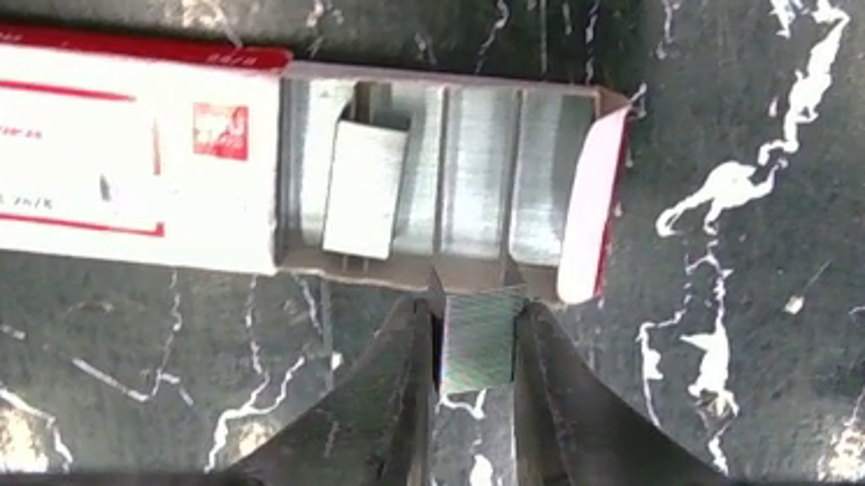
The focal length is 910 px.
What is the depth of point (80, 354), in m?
0.19
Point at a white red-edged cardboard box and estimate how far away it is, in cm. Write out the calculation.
Location: (70, 143)
Endpoints: (232, 271), (254, 47)
Span in the image = sqrt((254 - 232)^2 + (271 - 47)^2) = 225 px
Actual span: about 4.1 cm
Depth = focal length * actual span / span in the image = 910 * 4.1 / 225 = 16.6 cm
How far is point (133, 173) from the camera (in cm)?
15.8
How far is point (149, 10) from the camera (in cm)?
15.7
